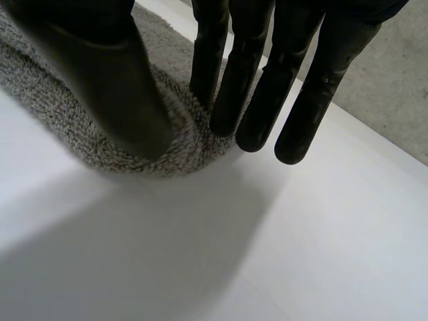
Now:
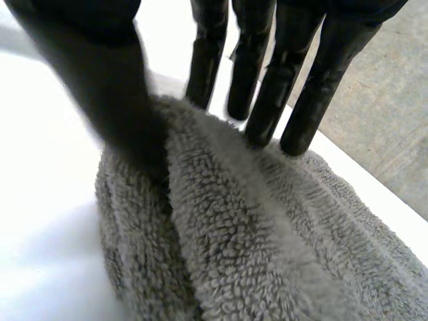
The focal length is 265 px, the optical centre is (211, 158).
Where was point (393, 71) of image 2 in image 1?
out of view
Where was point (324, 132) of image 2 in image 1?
[186, 2]
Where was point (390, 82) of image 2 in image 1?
out of view
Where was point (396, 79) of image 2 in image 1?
out of view
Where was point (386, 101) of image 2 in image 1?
out of view
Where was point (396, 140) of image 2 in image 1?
out of view
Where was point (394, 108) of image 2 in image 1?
out of view
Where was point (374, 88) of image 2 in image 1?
out of view
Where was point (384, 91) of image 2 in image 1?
out of view
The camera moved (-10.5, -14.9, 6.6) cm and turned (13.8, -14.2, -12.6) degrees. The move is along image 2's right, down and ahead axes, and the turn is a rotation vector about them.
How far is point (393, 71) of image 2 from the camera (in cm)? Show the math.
Match in image 1: out of view, so can't triangulate
Depth by eye ≈ 55.7 cm
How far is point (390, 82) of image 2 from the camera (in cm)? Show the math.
Match in image 1: out of view, so can't triangulate
Depth by eye ≈ 56.0 cm
